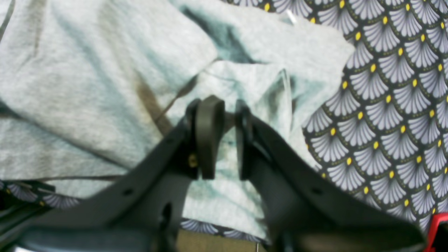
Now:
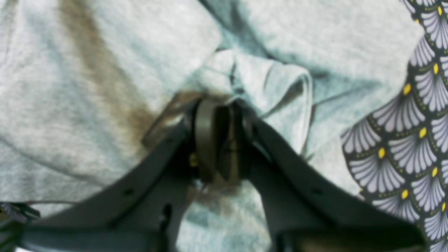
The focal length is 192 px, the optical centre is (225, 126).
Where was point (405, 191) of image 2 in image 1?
[349, 158]
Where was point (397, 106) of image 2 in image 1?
[340, 97]
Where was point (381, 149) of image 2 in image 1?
[333, 128]
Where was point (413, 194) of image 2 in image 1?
[355, 161]
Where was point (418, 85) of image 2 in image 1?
[353, 82]
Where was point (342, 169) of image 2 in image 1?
[305, 144]
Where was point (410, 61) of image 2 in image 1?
[346, 66]
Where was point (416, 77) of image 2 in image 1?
[351, 76]
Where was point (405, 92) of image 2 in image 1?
[344, 87]
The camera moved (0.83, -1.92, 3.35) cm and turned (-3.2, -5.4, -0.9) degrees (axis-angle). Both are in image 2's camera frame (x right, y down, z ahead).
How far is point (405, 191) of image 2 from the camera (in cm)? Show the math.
In image 1: (349, 158)
Lens distortion: small
Without the rotation = (349, 158) rotated by (3.2, 5.4, 0.9) degrees = (375, 151)
Parallax in y = 151 − 191 = -40 px
Pixels from centre = 151 − 126 = 25 px
Depth = (focal length × move down − pixels from centre × move ahead) / parallax = (192 × (-1.92) − 25 × 3.35) / (-40) = (-368.64 − 83.75) / (-40) = -452.39 / (-40) = 11.3 cm
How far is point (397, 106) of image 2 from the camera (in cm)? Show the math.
In image 1: (340, 97)
Lens distortion: small
Without the rotation = (340, 97) rotated by (3.2, 5.4, 0.9) degrees = (368, 86)
Parallax in x = 368 − 397 = -29 px
Pixels from centre = 368 − 225 = 143 px
Depth = (focal length × move right − pixels from centre × move ahead) / parallax = (192 × 0.83 − 143 × 3.35) / (-29) = (159.36 − 479.05) / (-29) = -319.69 / (-29) = 11.0 cm
